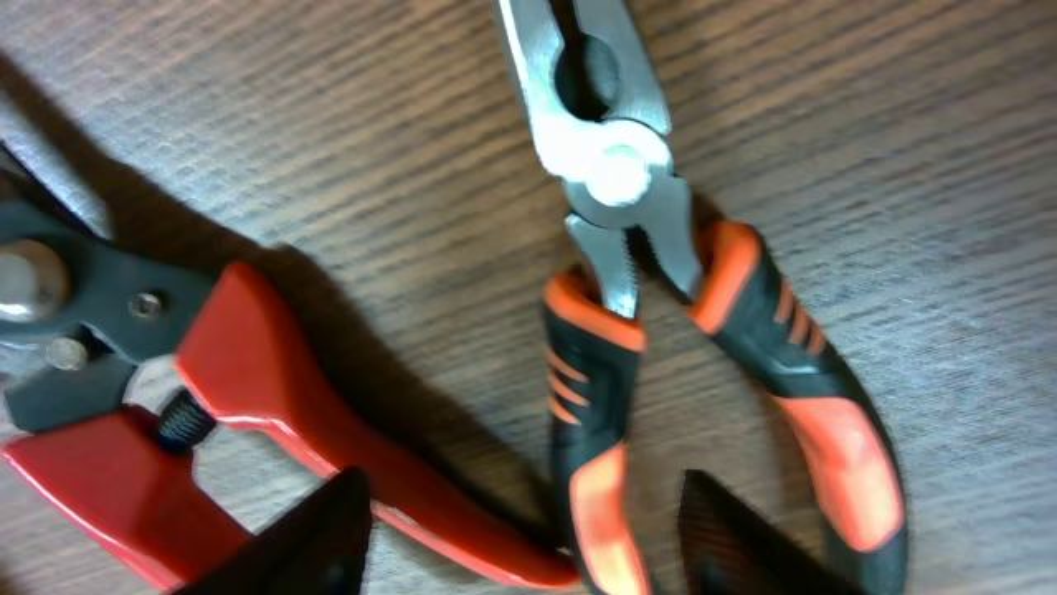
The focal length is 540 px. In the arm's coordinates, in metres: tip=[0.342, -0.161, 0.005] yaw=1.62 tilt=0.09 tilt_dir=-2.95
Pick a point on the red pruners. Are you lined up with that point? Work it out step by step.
Red pruners: at (215, 364)
Going straight down, the gripper lands at: (524, 432)
Offset right in the image ≈ -0.057 m
Offset up in the image ≈ 0.020 m
Image right, in the arm's axes = (cos(yaw), sin(yaw)) = (cos(1.62), sin(1.62)) = (-0.049, 0.999)
Image up, in the arm's axes = (-sin(yaw), cos(yaw)) = (-0.999, -0.049)
Move = offset right × image right + offset up × image up = -0.057 × (-0.049, 0.999) + 0.020 × (-0.999, -0.049) = (-0.017, -0.058) m
New position = tip + move = (0.342, -0.161) + (-0.017, -0.058) = (0.325, -0.219) m
Distance to move = √((-0.017)² + (-0.058)²) = 0.060 m
Lined up (within 0.02 m)? 0.060 ≥ 0.02, so no
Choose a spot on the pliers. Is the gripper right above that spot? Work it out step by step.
Pliers: at (588, 397)
Going straight down, the gripper lands at: (524, 432)
Offset right in the image ≈ 0.011 m
Offset up in the image ≈ 0.018 m
Image right, in the arm's axes = (cos(yaw), sin(yaw)) = (cos(1.62), sin(1.62)) = (-0.049, 0.999)
Image up, in the arm's axes = (-sin(yaw), cos(yaw)) = (-0.999, -0.049)
Move = offset right × image right + offset up × image up = 0.011 × (-0.049, 0.999) + 0.018 × (-0.999, -0.049) = (-0.019, 0.010) m
New position = tip + move = (0.342, -0.161) + (-0.019, 0.010) = (0.323, -0.151) m
Distance to move = √((-0.019)² + 0.010²) = 0.021 m
Lined up (within 0.02 m)? 0.021 ≥ 0.02, so no
